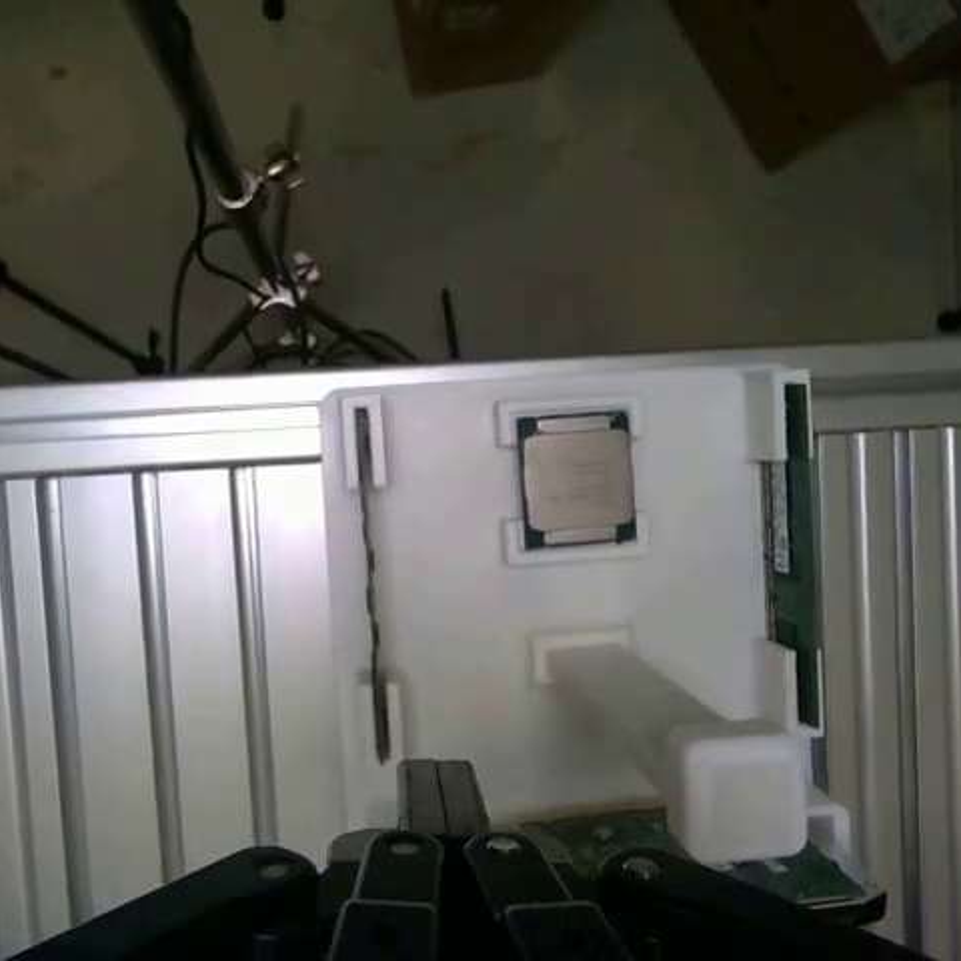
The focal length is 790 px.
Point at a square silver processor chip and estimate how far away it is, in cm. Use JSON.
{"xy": [577, 469], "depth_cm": 30.8}
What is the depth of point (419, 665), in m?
0.319
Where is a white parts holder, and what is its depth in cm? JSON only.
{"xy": [729, 779], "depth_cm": 18.1}
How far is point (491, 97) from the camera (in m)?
1.175
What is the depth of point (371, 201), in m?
1.163
